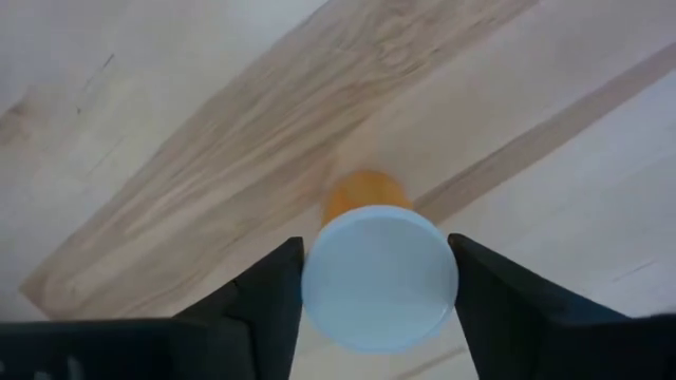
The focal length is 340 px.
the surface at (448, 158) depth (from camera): 15.1 cm
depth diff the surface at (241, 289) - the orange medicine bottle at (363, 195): -6.4 cm
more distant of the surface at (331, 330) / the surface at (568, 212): The surface at (568, 212)
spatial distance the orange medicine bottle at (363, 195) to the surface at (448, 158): 4.5 cm
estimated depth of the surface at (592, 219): 15.7 cm
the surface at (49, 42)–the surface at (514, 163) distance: 20.4 cm
